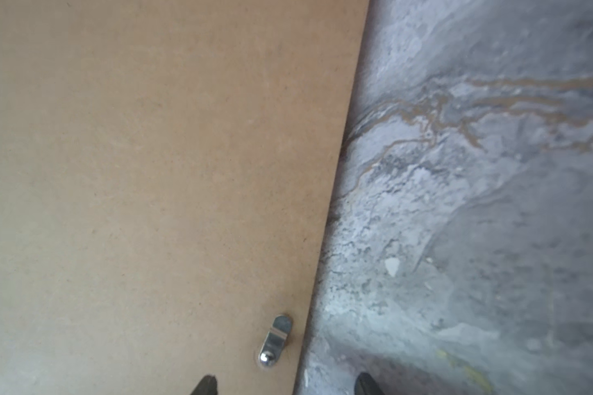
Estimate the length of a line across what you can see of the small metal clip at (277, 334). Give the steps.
Real span ≈ 2.2 cm
Endpoints: (264, 366), (286, 315)
Apparent span = √((286 - 264)² + (366 - 315)²) = 56 px
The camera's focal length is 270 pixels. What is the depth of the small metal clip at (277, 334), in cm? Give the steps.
Distance from the camera = focal length × real span / apparent span = 270 × 2.2 / 56 = 10.6 cm
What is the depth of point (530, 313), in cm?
6.6
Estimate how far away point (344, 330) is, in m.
0.103
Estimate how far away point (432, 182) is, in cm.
8.5
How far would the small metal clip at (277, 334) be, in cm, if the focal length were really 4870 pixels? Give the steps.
Distance from the camera = focal length × real span / apparent span = 4870 × 2.2 / 56 = 191.3 cm
